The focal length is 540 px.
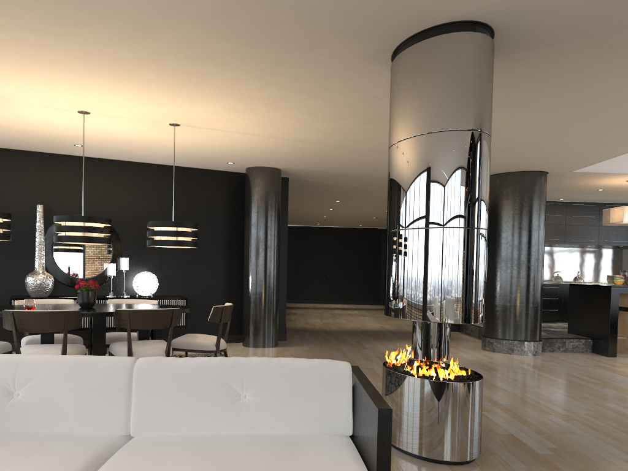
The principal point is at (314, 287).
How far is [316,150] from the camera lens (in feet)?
22.8

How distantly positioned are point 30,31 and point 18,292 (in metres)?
4.69

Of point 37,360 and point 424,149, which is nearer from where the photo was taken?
point 37,360

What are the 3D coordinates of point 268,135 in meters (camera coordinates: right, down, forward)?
(-0.53, -1.75, 6.24)

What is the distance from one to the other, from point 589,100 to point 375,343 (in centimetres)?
519

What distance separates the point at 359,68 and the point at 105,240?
3.00 metres

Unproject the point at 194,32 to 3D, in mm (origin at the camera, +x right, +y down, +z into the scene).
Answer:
(-784, -1664, 3539)

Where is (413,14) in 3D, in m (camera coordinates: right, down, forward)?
(0.59, -1.62, 3.22)

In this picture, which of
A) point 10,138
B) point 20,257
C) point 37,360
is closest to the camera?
point 37,360

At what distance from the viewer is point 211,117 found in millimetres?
5528

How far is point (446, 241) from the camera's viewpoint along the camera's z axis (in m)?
3.34

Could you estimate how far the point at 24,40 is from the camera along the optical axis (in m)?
3.73

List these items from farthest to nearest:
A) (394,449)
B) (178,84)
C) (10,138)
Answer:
(10,138) → (178,84) → (394,449)

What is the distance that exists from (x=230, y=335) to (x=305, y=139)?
362 centimetres

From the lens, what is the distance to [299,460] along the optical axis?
1.98 m

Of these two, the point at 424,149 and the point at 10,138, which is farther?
the point at 10,138

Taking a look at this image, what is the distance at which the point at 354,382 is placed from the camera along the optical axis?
7.83 ft

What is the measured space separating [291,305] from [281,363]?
15.8m

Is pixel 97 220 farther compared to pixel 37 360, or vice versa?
pixel 97 220

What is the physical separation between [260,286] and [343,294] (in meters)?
11.2

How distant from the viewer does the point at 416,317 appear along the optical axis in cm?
347

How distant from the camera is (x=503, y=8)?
3.13 m

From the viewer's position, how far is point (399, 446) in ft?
11.8
